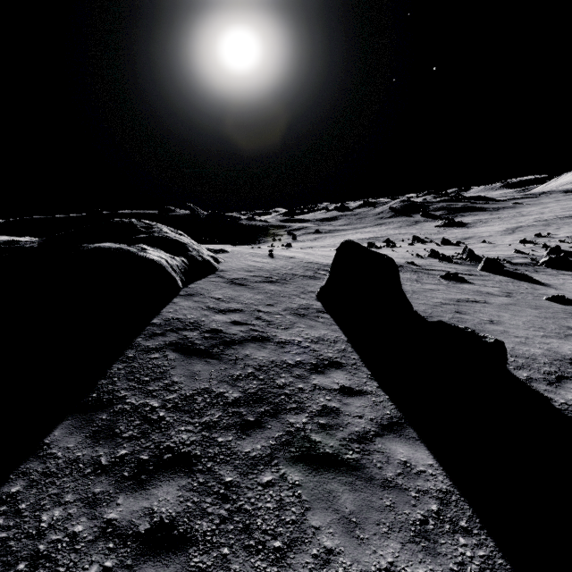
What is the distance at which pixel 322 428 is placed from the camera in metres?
5.31

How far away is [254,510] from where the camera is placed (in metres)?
3.92

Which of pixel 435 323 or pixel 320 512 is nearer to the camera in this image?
pixel 320 512

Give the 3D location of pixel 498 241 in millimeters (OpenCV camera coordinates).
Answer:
(35973, -7498, 48469)

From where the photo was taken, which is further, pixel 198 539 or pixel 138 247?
pixel 138 247

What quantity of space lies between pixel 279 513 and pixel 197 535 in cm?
107

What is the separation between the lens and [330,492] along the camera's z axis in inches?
165

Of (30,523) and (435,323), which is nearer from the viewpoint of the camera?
(30,523)

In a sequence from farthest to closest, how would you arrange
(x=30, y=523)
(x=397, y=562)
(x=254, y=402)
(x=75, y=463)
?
(x=254, y=402) > (x=75, y=463) > (x=30, y=523) > (x=397, y=562)

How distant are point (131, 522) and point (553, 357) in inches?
434

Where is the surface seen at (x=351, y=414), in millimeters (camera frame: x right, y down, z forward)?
(1306, 2550, 5688)

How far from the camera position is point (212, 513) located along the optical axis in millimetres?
3857

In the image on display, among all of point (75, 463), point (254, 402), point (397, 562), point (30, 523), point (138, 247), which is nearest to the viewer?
point (397, 562)

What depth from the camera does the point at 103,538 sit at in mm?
3531

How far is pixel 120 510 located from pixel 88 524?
1.18 feet

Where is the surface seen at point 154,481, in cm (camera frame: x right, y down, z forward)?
(-194, 287, 421)

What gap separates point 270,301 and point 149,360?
5.20 metres

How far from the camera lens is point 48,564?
10.8 feet

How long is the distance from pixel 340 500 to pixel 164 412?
3441 mm

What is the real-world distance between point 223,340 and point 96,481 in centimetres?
417

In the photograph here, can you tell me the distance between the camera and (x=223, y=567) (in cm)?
331

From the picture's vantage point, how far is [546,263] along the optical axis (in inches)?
1069

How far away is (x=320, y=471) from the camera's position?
4500 mm
